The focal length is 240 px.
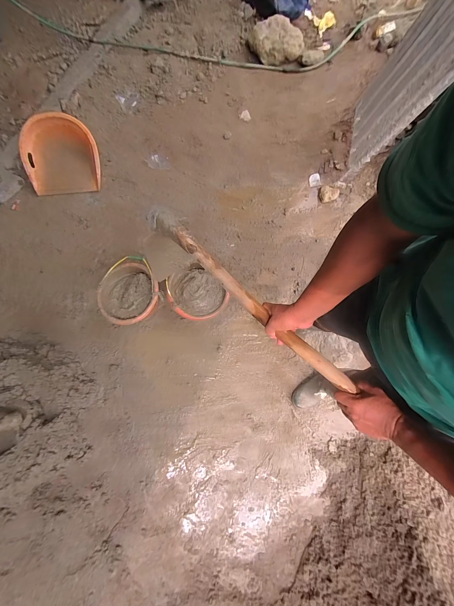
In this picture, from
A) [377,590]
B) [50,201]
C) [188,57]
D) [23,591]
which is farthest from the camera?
[188,57]

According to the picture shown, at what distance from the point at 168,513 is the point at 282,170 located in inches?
73.08

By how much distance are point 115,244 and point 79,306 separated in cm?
39.9

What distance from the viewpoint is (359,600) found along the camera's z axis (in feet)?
2.88

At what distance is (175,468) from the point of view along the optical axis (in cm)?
109.0

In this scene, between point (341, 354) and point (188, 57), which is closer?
point (341, 354)

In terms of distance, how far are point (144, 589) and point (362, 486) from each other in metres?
0.98

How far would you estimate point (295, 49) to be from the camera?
1.60 metres

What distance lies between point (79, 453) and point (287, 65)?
8.367ft

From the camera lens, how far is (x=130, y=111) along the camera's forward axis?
5.326 ft

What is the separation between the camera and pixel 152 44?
5.632 feet

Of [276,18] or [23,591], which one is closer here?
[23,591]

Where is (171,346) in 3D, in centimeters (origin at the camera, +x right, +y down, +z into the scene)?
(-28.1, 22.1, 123.7)

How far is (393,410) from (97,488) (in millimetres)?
1250

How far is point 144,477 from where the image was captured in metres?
1.09

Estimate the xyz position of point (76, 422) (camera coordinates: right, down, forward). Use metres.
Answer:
(-0.691, 0.549, 1.115)

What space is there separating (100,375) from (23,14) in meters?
2.55

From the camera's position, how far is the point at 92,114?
1.59 metres

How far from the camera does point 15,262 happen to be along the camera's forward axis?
4.501ft

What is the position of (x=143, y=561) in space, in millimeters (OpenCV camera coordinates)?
(-343, 1063, 998)

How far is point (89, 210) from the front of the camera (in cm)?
145.9

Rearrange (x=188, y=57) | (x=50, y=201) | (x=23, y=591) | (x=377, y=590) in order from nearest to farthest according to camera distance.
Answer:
1. (x=377, y=590)
2. (x=23, y=591)
3. (x=50, y=201)
4. (x=188, y=57)

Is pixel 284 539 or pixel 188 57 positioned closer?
pixel 284 539
